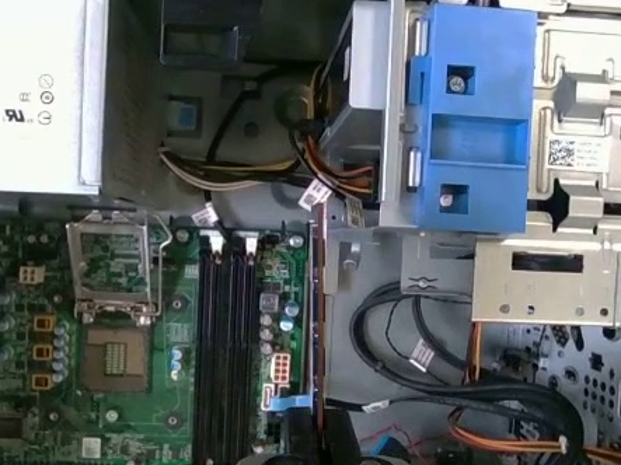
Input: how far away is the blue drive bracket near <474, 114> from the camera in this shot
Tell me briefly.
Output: The depth of the blue drive bracket near <474, 114> is 20.6 cm.
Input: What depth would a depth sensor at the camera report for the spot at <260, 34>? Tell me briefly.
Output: The z-distance from the camera to the spot at <260, 34> is 29.3 cm.
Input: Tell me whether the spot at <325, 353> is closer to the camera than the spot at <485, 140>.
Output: No
